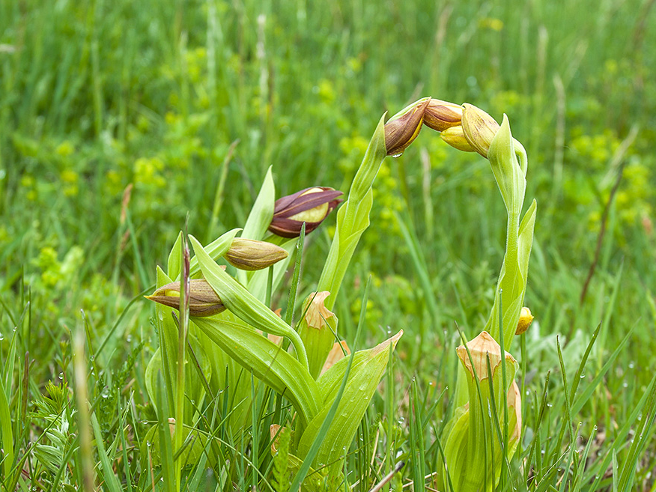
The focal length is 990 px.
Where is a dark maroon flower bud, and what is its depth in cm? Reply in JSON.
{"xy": [302, 210], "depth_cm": 50.1}
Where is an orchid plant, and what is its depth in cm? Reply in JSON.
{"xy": [315, 338], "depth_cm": 50.2}
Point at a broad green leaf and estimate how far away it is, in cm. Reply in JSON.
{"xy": [352, 217], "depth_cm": 48.5}
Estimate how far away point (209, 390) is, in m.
0.501
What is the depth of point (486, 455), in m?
0.475
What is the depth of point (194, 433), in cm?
49.5
